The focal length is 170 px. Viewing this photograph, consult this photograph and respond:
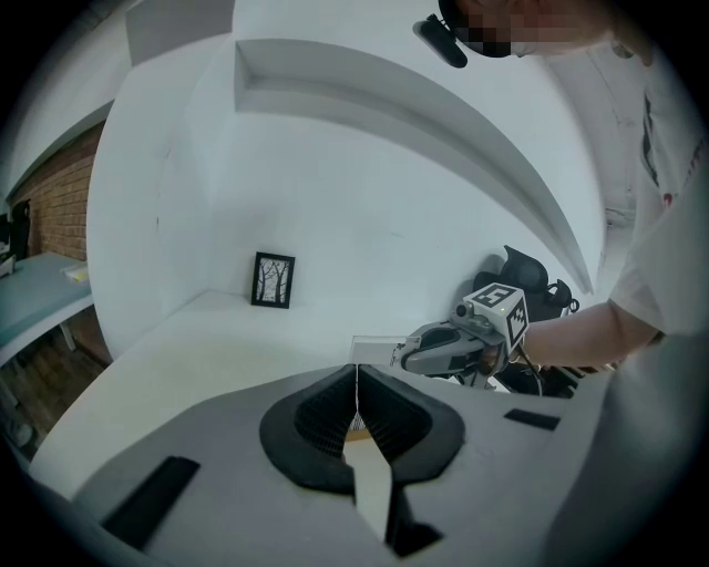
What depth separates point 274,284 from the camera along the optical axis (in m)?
0.45

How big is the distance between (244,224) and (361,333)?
51.2 cm

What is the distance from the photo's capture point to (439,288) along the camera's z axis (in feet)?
2.00

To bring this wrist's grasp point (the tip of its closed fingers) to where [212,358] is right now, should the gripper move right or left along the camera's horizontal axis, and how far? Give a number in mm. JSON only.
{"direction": "left", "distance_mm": 263}

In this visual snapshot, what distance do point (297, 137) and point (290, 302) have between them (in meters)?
0.49

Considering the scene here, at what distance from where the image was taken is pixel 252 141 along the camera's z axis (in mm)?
342

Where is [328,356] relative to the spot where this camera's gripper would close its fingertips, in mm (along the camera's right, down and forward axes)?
(-68, 105, 231)

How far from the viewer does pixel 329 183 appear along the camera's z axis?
0.43 metres

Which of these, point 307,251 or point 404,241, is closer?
point 307,251

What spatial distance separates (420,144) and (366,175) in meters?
0.23

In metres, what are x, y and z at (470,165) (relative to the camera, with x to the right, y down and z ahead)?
(0.442, -0.457, 0.496)

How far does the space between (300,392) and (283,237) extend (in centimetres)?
45.6

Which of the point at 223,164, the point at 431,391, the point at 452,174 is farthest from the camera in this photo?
the point at 452,174

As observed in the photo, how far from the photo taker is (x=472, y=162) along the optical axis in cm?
49.3

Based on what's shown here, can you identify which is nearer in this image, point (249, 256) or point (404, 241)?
point (249, 256)

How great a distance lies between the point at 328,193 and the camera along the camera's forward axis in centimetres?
43.8

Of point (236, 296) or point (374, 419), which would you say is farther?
point (236, 296)

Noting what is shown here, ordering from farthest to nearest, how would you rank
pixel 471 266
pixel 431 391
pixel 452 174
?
pixel 471 266 > pixel 452 174 > pixel 431 391

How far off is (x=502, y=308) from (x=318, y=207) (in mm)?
468

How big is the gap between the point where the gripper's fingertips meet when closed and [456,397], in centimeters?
6.4

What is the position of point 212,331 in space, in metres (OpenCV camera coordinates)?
(-0.307, 0.104, 0.284)

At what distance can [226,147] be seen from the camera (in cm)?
32.7

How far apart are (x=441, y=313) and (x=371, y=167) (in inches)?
23.69

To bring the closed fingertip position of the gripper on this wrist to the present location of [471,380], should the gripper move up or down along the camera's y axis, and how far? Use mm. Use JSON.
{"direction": "down", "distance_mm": 78}

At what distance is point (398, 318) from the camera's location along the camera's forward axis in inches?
23.62

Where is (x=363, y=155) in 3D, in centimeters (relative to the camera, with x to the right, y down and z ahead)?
(2.2, -37.7, 42.4)

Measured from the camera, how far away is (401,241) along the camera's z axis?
52.5 centimetres
